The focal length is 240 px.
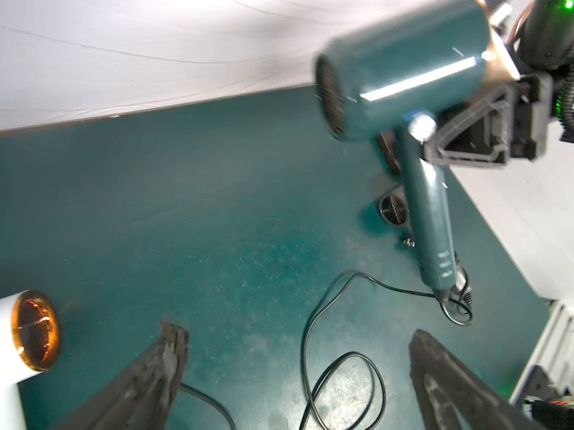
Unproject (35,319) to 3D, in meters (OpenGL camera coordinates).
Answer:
(-0.252, -0.098, -0.256)

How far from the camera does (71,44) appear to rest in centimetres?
28.0

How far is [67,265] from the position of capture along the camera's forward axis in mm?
310

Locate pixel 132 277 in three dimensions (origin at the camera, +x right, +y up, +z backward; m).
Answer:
(-0.201, -0.076, -0.326)

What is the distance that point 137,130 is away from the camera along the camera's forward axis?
39.3 centimetres

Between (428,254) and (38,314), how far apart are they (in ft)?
1.28

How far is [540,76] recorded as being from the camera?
180 mm

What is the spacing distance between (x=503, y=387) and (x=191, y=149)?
0.70 m

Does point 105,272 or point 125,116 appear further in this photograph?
point 125,116

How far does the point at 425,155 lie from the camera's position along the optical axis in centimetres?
18.5

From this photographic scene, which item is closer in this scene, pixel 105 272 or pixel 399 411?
pixel 105 272

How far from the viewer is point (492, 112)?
176 mm

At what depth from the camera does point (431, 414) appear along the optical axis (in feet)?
0.27

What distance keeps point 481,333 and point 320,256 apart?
37.1cm

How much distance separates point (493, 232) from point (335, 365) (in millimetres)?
537

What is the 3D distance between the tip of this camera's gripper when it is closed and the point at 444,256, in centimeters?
18.2

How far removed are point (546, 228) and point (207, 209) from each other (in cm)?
76.7

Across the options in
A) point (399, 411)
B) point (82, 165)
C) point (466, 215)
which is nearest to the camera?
point (82, 165)

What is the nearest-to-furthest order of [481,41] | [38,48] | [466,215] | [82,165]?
1. [481,41]
2. [38,48]
3. [82,165]
4. [466,215]

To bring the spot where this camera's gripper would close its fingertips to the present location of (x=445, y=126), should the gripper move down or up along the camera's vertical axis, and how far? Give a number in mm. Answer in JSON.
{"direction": "up", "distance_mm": 112}

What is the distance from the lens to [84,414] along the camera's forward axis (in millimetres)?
65

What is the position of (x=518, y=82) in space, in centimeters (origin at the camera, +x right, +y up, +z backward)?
(18.1, 9.7, -17.8)

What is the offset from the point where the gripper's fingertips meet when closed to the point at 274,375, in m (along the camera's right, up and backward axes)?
(-0.021, -0.159, -0.243)

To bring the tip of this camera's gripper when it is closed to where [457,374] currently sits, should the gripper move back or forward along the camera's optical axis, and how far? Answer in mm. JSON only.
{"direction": "back", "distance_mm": 26}

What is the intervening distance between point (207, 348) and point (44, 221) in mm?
255

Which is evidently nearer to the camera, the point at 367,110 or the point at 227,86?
the point at 367,110

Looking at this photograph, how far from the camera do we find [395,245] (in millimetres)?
482
